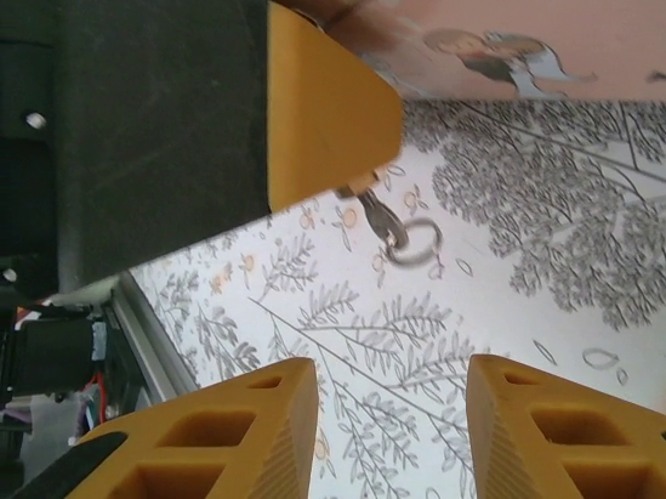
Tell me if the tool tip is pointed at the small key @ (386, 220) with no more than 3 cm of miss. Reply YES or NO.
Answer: YES
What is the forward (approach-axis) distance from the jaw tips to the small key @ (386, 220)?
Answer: 3.8 in
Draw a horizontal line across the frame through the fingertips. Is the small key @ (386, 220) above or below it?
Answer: above
